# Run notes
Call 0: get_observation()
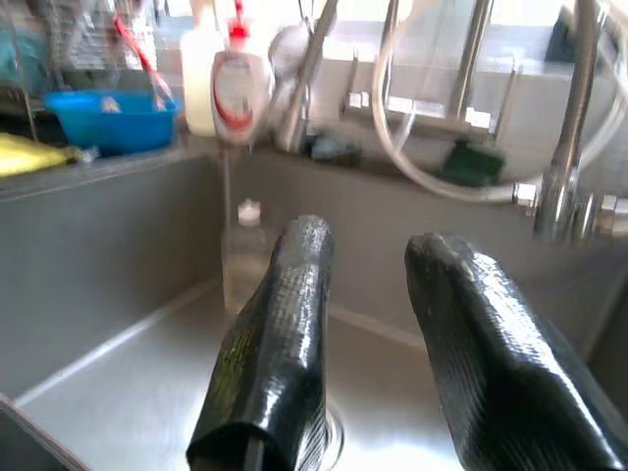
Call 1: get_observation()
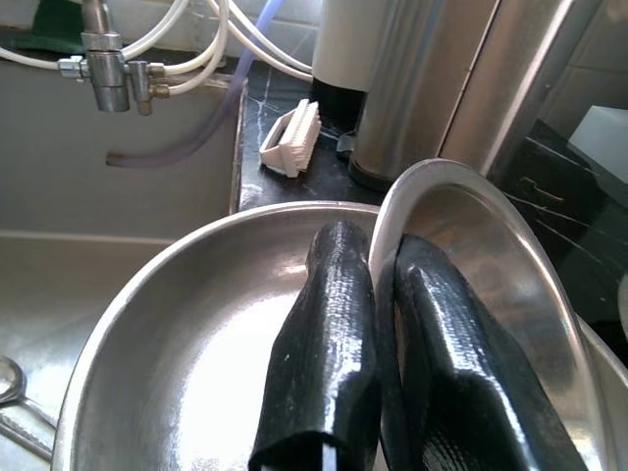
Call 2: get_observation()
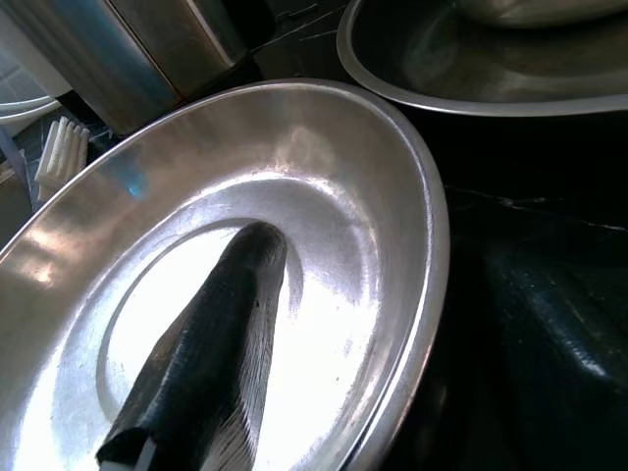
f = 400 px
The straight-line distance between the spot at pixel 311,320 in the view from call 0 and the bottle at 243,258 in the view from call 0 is 50.5 centimeters.
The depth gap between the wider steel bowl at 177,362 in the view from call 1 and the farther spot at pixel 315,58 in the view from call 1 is 21.1 centimeters.
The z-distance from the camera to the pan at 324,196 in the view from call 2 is 14.9 centimeters.
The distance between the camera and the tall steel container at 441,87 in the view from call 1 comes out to 23.9 centimeters.
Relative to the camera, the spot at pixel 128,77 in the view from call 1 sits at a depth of 28.8 centimeters.
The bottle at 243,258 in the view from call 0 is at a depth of 55.7 centimeters.
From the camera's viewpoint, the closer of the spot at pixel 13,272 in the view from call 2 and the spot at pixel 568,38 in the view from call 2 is the spot at pixel 568,38 in the view from call 2.
